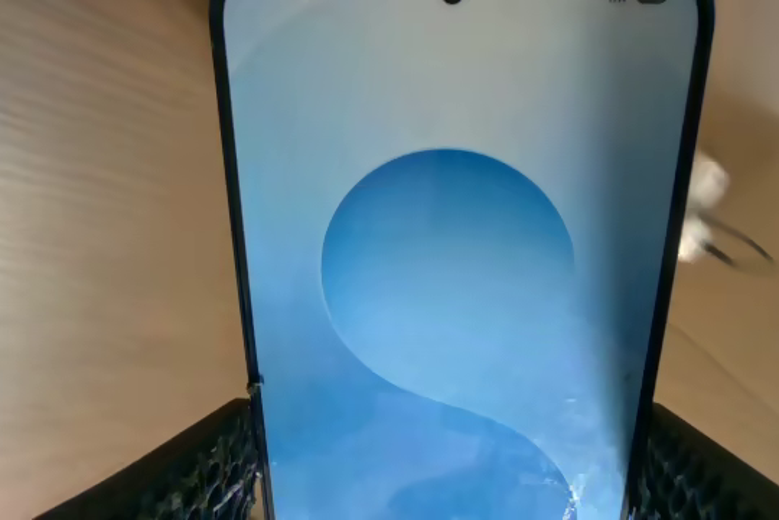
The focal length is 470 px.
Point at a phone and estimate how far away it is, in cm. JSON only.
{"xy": [462, 132], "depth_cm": 7.4}
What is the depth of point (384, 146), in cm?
7.6
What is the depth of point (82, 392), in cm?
17.3
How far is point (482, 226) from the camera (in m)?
0.08
